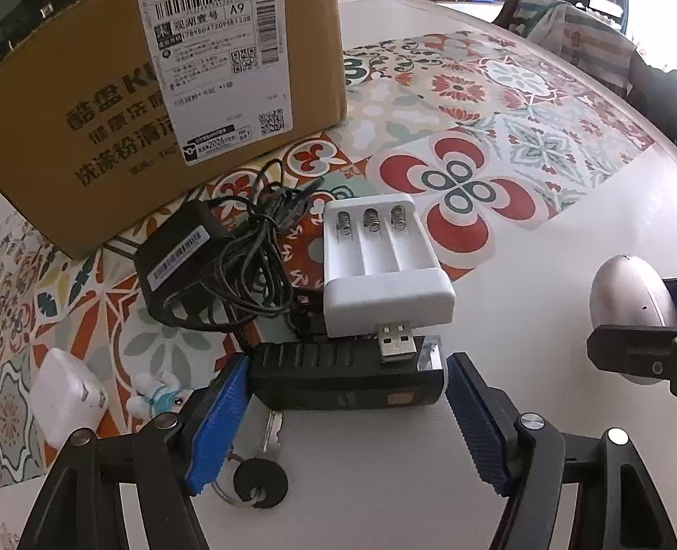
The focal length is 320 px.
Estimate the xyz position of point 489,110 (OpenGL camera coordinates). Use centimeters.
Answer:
(12.4, 13.7, -22.2)

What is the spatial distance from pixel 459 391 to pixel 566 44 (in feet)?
1.843

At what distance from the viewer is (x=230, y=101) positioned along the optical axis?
16.2 centimetres

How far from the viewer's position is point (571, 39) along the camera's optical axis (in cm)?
30.5

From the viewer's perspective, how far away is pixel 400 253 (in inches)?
5.42

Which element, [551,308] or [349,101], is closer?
[551,308]

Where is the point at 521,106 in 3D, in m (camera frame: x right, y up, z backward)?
(0.160, 0.149, -0.224)

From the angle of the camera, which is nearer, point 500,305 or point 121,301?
point 500,305

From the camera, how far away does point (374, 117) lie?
223 mm

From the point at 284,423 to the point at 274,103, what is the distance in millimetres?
177

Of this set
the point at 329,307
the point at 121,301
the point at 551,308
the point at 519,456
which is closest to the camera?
the point at 519,456

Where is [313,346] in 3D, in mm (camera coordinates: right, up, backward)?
(-9, -25, -113)

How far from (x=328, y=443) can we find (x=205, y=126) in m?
0.180

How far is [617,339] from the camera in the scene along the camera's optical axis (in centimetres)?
8.5

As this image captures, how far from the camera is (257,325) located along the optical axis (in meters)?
0.148

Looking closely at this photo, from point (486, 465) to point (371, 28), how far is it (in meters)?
0.478

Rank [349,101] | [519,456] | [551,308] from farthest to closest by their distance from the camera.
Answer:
[349,101]
[551,308]
[519,456]

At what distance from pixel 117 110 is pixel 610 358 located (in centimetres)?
25.8

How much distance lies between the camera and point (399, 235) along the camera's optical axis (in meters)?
0.148

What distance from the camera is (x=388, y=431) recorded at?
12.0 cm

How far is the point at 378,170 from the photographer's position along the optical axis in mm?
192

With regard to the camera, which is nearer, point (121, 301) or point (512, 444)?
point (512, 444)

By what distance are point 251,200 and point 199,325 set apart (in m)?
0.085
